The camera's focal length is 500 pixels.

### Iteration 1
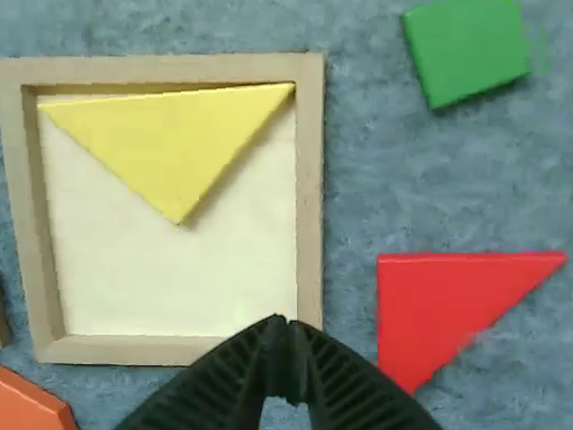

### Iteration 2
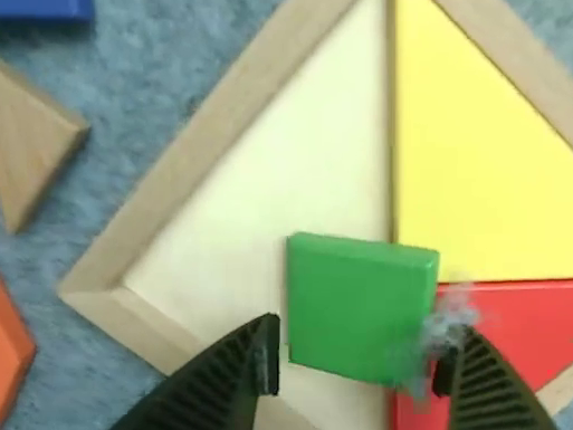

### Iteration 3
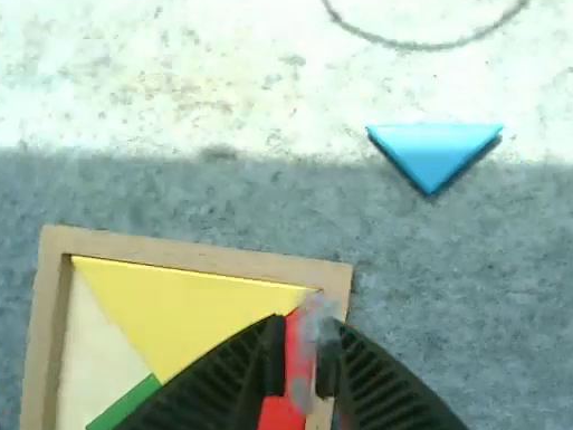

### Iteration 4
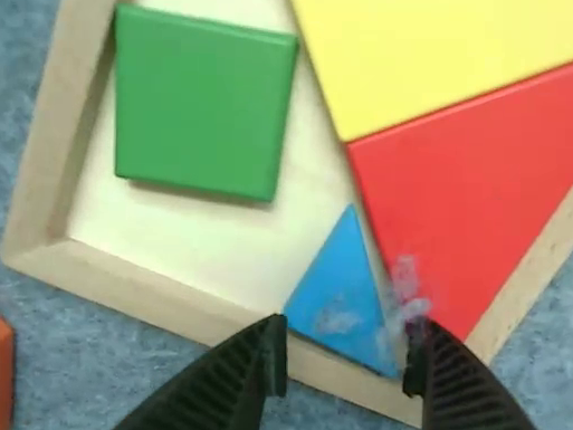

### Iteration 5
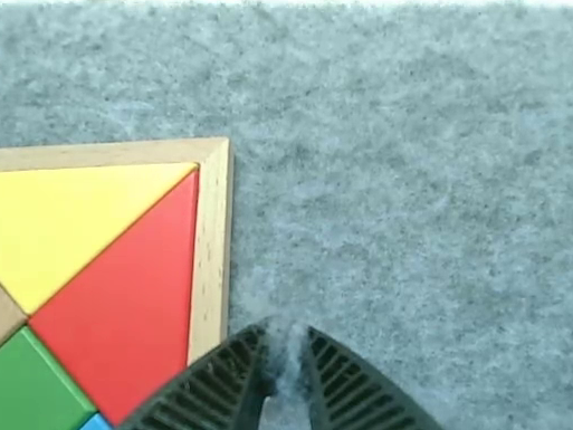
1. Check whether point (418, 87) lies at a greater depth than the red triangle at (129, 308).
yes
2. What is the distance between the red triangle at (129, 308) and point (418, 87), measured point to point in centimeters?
about 12.4 cm
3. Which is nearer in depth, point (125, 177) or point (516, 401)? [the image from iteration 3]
point (516, 401)
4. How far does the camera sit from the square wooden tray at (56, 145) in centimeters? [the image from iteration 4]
about 11.3 cm
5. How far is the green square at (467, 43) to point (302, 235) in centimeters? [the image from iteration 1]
about 8.7 cm
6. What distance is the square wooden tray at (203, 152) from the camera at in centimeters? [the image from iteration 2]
about 11.6 cm
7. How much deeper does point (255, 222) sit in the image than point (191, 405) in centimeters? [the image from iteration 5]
about 7.3 cm
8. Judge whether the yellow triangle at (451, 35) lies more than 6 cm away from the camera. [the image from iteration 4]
yes
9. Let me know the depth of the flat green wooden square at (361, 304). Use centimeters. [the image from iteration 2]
about 11.7 cm
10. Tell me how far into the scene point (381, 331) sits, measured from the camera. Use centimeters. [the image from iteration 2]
about 11.8 cm
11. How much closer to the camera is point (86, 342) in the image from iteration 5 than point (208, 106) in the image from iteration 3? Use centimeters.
5.0 cm
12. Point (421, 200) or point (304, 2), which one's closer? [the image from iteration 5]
point (421, 200)
